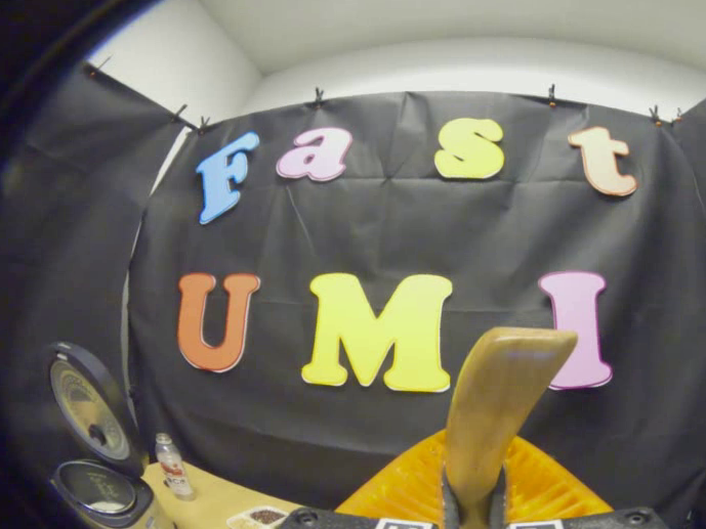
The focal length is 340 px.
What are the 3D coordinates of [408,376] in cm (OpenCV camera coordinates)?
(11.3, 27.9, 68.4)

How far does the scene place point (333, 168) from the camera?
3.192 feet

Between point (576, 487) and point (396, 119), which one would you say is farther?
point (396, 119)

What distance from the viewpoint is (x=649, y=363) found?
1.624ft

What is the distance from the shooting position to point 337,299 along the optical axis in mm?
789

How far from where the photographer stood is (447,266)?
76.5cm

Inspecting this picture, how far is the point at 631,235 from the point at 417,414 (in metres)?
0.74

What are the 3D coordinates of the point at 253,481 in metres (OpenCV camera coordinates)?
(-0.328, 0.602, 0.664)

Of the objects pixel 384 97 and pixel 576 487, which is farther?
pixel 384 97

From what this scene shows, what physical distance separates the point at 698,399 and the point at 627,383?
0.802ft

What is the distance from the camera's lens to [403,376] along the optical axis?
0.69 m

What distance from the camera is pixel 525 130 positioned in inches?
33.98

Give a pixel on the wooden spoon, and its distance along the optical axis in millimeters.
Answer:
(493,408), 74 millimeters

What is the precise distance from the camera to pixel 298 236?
91.3 centimetres

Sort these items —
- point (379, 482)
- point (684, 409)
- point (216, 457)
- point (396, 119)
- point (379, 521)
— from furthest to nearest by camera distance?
point (396, 119) → point (216, 457) → point (684, 409) → point (379, 482) → point (379, 521)

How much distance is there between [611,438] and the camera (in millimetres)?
468

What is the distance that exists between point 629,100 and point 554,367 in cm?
167.8

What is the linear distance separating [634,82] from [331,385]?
78.06 inches
